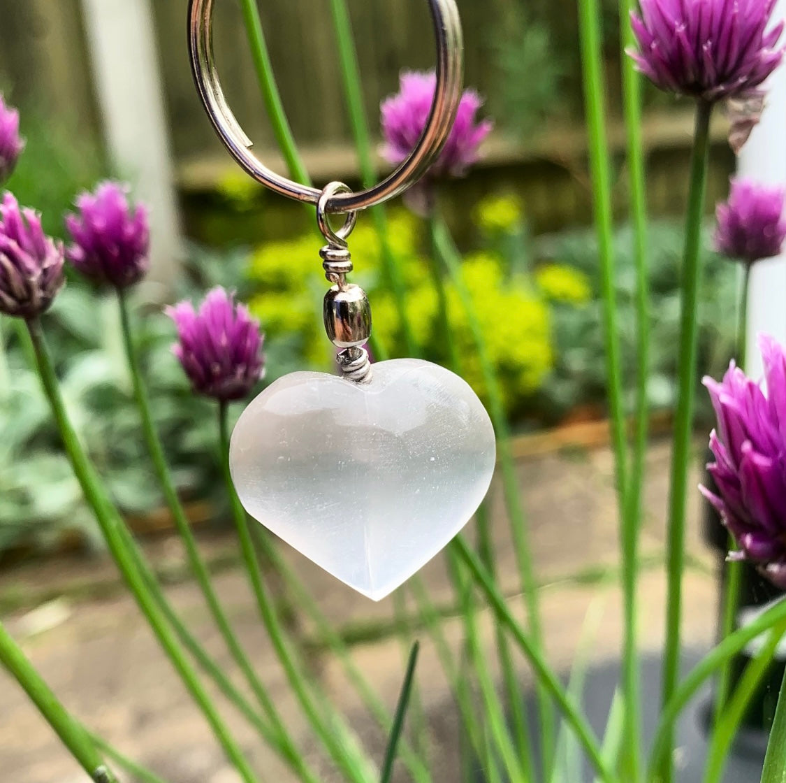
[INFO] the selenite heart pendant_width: 2.8 cm
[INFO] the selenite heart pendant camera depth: 12.5 cm
